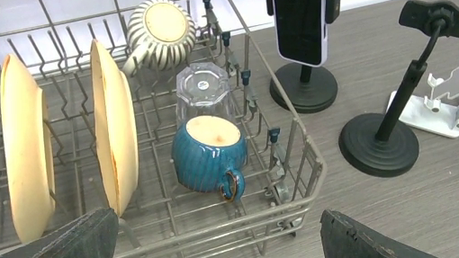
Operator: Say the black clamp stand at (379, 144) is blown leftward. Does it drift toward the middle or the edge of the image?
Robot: The middle
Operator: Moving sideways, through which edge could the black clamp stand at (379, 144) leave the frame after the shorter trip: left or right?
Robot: Right
